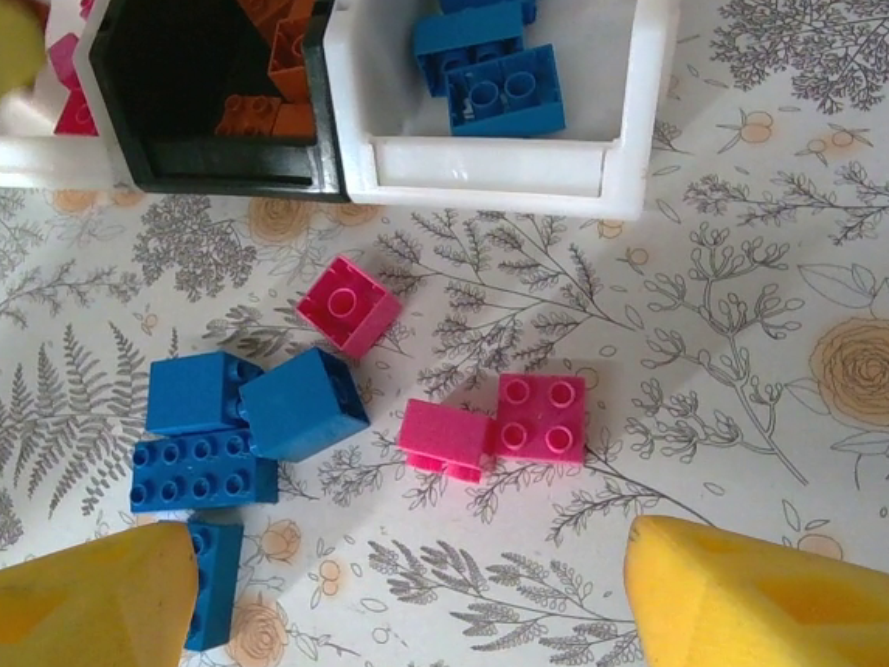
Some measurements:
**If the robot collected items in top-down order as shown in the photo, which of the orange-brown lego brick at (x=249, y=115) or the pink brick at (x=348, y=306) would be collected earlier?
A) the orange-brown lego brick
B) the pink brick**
A

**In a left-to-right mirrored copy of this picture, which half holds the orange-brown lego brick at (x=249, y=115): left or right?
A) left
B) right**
B

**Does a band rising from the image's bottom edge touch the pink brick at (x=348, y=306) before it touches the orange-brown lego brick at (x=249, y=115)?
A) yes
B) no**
A

